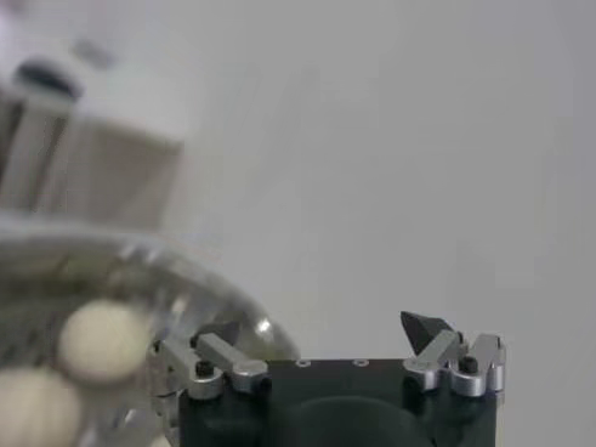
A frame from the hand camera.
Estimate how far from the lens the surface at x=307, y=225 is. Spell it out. sixty-two centimetres
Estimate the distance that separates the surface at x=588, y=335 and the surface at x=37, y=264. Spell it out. fifty-two centimetres
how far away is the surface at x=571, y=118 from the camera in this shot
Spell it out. forty-one centimetres
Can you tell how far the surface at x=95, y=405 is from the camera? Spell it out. thirty-two centimetres
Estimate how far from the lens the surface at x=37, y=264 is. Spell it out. thirty-six centimetres
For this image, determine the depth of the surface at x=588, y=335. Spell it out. thirty-eight centimetres
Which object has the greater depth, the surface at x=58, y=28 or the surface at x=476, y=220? the surface at x=58, y=28
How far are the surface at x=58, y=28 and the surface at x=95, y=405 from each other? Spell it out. one hundred fifty-six centimetres
